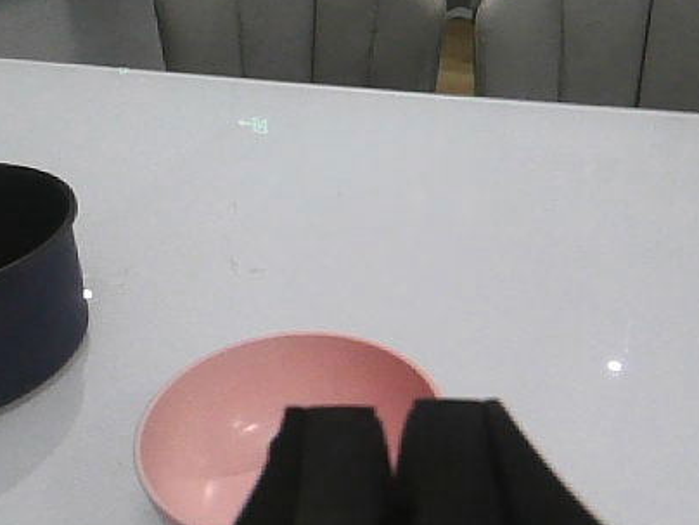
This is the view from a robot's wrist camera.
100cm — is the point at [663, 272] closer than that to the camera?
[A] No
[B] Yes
B

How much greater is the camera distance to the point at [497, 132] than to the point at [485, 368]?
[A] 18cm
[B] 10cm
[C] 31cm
C

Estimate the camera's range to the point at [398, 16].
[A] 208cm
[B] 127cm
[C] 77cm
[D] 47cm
B

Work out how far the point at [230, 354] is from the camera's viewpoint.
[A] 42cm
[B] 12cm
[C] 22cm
A

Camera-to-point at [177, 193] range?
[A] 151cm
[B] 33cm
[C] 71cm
C

